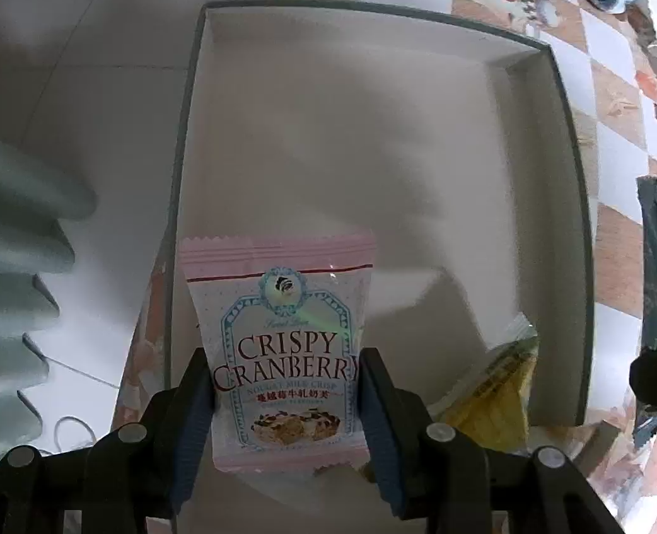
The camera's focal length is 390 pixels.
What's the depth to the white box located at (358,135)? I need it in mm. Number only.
195

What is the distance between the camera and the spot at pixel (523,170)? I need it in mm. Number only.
203

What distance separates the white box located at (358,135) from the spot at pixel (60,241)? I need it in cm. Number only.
78

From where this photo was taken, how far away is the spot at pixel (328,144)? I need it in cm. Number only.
19

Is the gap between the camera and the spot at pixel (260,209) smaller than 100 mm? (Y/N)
N.

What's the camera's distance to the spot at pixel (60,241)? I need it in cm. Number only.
70

